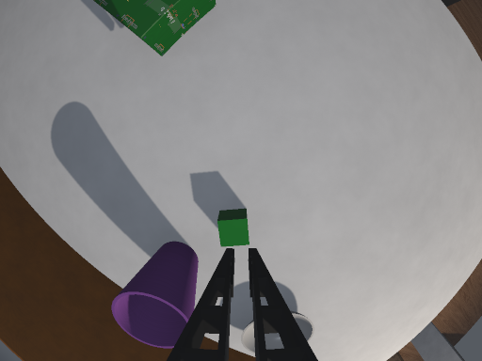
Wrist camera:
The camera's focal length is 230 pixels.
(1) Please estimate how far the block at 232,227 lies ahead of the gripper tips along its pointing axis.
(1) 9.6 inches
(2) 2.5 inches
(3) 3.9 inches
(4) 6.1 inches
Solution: 3
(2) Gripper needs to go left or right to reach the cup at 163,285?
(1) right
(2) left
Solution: 2
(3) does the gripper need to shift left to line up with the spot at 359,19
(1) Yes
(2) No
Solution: 2
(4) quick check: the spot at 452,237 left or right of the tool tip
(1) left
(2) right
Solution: 2
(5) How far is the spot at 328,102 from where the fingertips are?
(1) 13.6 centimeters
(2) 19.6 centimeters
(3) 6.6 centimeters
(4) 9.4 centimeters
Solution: 2
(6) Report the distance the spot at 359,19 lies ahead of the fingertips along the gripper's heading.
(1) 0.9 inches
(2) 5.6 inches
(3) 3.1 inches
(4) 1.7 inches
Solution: 2
